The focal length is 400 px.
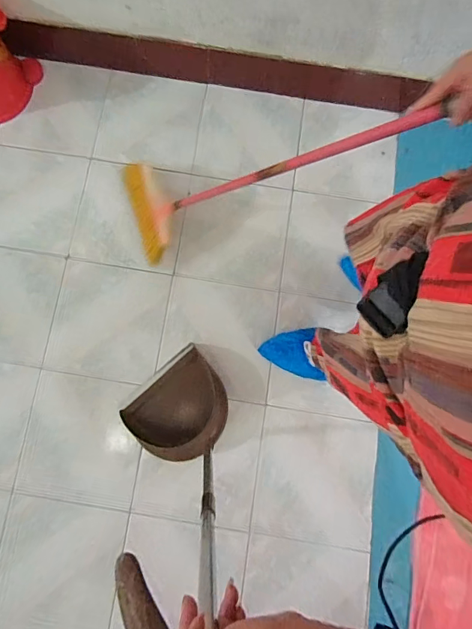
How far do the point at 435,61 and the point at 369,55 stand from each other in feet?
0.546

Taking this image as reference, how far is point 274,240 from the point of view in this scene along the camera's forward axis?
113.4 cm

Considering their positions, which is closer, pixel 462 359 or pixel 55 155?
pixel 462 359

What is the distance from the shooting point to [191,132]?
1.119m

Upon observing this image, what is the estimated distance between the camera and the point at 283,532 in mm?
1097

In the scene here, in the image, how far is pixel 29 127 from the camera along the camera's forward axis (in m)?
1.102

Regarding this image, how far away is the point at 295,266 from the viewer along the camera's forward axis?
113.4 cm

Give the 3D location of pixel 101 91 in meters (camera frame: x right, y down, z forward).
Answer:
(-0.424, -0.705, 1.119)

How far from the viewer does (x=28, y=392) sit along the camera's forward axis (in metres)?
1.085

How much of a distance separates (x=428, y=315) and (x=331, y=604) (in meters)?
1.179

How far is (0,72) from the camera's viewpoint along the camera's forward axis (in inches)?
36.24

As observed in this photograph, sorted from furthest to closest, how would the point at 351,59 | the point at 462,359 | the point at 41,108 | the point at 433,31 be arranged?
the point at 41,108
the point at 351,59
the point at 433,31
the point at 462,359

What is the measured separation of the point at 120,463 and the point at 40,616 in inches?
16.13

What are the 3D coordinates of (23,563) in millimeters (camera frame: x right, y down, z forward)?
(-547, 609, 1113)

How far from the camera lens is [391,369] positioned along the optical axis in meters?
0.366

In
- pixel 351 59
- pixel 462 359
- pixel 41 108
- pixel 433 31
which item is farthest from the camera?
pixel 41 108

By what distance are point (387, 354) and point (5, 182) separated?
1177mm

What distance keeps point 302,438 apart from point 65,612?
2.406ft

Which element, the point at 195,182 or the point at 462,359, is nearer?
the point at 462,359

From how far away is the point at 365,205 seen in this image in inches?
45.19

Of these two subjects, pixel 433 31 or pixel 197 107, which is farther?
pixel 197 107

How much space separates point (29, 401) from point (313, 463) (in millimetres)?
759

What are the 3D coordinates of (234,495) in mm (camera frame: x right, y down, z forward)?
(-10, 423, 1072)
